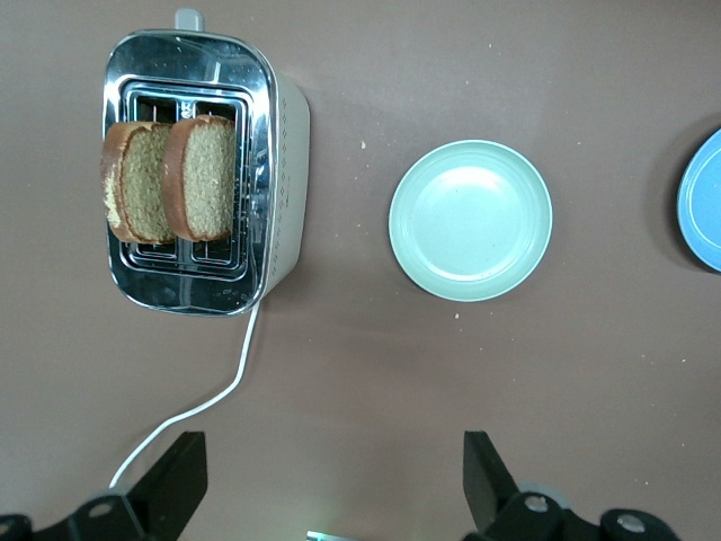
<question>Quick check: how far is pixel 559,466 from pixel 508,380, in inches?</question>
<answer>Roughly 6 inches.</answer>
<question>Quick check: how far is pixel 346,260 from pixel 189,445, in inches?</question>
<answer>Roughly 18 inches.</answer>
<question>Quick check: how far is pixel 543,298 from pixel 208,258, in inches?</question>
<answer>Roughly 17 inches.</answer>
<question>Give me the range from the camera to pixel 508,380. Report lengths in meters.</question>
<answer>Roughly 0.60 meters.</answer>
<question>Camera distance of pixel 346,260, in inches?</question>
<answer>23 inches or so.</answer>
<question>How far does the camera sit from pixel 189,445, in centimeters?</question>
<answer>I'd estimate 14 centimeters.</answer>
